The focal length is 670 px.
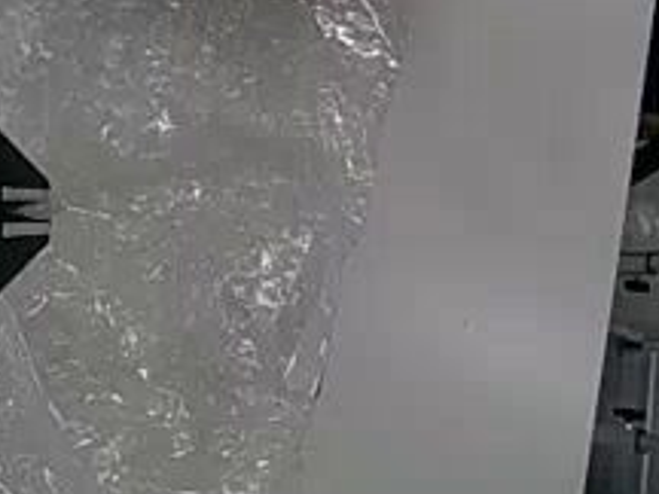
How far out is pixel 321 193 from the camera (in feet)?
0.900

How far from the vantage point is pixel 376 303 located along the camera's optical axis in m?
0.302

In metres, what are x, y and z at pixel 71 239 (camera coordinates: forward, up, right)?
(0.204, 0.002, -0.080)

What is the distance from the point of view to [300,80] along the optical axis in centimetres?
26.2

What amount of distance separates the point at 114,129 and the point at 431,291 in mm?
177

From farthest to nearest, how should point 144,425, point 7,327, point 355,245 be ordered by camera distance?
1. point 355,245
2. point 144,425
3. point 7,327

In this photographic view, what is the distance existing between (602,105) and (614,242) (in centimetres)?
9.2

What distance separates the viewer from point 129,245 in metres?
0.217

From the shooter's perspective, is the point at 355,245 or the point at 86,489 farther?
the point at 355,245

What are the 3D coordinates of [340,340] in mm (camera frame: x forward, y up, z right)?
(287, -39, 4)

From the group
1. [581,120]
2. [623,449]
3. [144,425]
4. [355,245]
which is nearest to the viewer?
[144,425]

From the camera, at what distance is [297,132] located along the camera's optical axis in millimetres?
263

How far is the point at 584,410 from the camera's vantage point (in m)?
0.410

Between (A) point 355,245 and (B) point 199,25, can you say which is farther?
(A) point 355,245

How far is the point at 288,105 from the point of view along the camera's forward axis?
10.18 inches

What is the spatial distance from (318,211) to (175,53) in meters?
0.087

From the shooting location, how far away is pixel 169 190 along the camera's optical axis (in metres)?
0.226

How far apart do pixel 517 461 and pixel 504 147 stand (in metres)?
0.171

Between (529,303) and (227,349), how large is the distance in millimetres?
201

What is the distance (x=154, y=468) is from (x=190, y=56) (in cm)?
14.3

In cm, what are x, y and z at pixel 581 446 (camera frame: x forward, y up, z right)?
(40.7, -11.9, 15.1)

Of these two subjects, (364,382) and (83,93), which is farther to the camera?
(364,382)

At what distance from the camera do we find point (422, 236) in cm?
32.4
